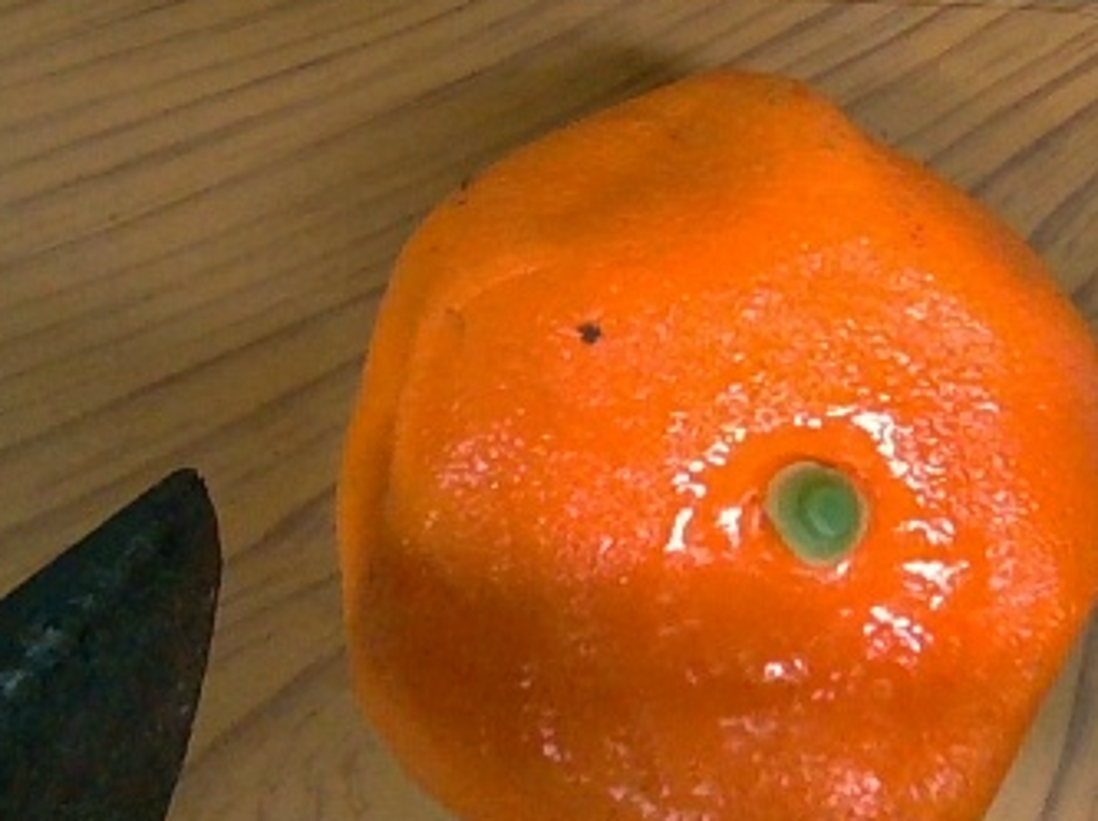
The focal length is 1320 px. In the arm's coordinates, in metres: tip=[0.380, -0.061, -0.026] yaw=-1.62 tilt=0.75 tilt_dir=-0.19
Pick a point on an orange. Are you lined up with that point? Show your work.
Orange: at (736, 483)
Going straight down, the gripper lands at: (766, 524)
Error right in the image ≈ -0.003 m
Error up in the image ≈ 0.003 m
Image right, in the arm's axes = (cos(yaw), sin(yaw)) = (cos(-1.62), sin(-1.62)) = (-0.049, -0.999)
Image up, in the arm's axes = (-sin(yaw), cos(yaw)) = (0.999, -0.049)
Move = error right × image right + error up × image up = -0.003 × (-0.049, -0.999) + 0.003 × (0.999, -0.049) = (0.003, 0.003) m
New position = tip + move = (0.380, -0.061) + (0.003, 0.003) = (0.383, -0.058) m
Length of the move = √(0.003² + 0.003²) = 0.004 m
Lined up (within 0.02 m)? 0.004 < 0.02, so yes
